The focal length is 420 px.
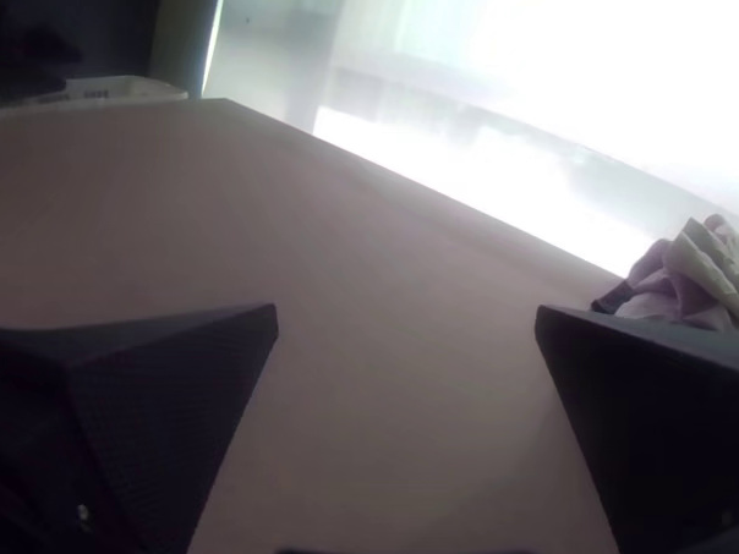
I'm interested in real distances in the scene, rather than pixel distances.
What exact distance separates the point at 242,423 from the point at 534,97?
636mm

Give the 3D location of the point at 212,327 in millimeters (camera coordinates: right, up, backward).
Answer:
(-31, -11, -78)

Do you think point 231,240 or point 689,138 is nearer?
point 231,240

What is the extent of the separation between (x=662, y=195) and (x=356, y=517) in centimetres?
61.5

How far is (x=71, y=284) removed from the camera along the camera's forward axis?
27.3cm

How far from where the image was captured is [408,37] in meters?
0.71

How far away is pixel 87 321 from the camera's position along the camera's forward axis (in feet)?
0.82

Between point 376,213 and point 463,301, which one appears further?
point 376,213

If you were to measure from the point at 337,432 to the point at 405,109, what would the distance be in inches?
26.61

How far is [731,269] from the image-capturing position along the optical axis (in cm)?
24.9

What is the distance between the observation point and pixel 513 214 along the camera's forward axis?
0.69m

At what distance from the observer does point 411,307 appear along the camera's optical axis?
14.11 inches

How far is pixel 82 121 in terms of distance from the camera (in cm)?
57.5

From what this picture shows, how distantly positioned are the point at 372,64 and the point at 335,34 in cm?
13.3

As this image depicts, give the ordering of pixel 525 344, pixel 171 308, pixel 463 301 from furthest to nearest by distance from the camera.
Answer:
pixel 463 301, pixel 525 344, pixel 171 308

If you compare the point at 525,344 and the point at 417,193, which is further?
the point at 417,193

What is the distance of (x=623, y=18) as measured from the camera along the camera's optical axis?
46.9 centimetres

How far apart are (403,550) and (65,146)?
63.1cm

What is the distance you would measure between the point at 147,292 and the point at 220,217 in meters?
0.15

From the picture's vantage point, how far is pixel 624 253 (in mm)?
587

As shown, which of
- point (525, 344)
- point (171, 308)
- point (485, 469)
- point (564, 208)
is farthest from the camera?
point (564, 208)

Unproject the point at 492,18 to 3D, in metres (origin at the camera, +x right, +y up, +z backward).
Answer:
(0.208, 0.440, -0.602)

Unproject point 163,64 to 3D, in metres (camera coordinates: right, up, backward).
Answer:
(-0.850, 0.802, -1.374)
